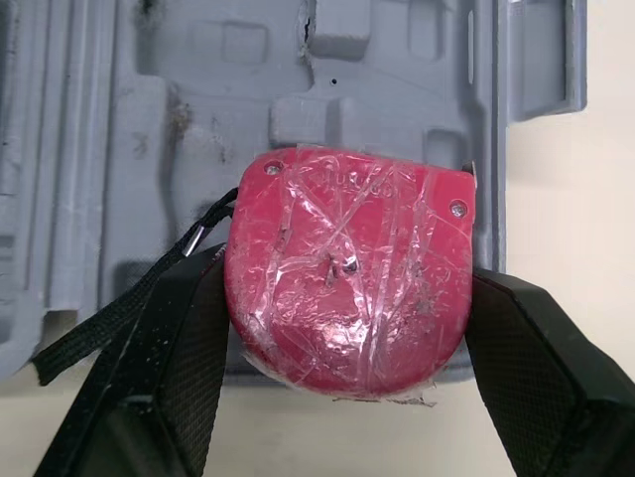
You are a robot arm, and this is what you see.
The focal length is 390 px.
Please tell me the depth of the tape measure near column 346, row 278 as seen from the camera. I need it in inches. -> The camera is 3 in from the tape measure near column 346, row 278.
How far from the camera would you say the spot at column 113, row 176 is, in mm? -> Roughly 105 mm from the viewpoint.
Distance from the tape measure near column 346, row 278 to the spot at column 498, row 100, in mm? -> About 83 mm apart.
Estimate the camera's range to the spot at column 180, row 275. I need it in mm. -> Roughly 80 mm.
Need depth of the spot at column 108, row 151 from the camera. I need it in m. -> Approximately 0.10 m.
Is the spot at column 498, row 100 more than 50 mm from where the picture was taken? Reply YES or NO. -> YES
